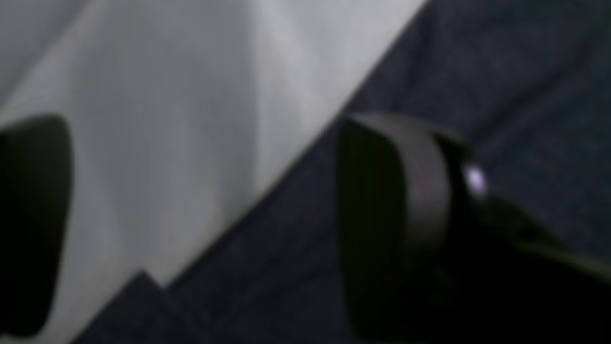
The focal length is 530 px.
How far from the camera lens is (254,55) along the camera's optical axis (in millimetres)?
267

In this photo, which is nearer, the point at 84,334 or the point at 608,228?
the point at 84,334

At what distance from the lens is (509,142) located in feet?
0.977

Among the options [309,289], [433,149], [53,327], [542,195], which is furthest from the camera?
[542,195]

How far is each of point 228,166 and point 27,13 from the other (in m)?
0.122

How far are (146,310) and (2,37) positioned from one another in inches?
5.72

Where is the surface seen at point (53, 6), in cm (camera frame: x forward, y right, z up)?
(24.1, -12.2, 8.1)

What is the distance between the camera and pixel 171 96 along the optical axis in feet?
0.820

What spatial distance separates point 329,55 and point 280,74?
1.13 inches

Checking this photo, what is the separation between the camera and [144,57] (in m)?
0.250

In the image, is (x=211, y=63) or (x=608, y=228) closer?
(x=211, y=63)

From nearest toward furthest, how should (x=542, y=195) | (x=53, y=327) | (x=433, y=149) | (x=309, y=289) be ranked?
1. (x=433, y=149)
2. (x=53, y=327)
3. (x=309, y=289)
4. (x=542, y=195)

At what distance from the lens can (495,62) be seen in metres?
0.306

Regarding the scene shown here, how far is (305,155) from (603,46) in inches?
7.30

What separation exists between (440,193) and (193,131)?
185 millimetres

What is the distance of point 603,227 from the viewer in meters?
0.304

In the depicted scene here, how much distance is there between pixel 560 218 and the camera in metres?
0.298

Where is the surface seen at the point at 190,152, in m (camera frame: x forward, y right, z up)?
(0.248, -0.055, 0.009)

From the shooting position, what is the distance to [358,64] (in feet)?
0.929

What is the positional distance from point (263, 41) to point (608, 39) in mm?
197

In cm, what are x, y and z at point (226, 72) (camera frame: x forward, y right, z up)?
(26.0, -4.0, 4.9)

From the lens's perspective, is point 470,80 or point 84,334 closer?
point 84,334

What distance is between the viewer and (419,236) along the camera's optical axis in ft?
0.269
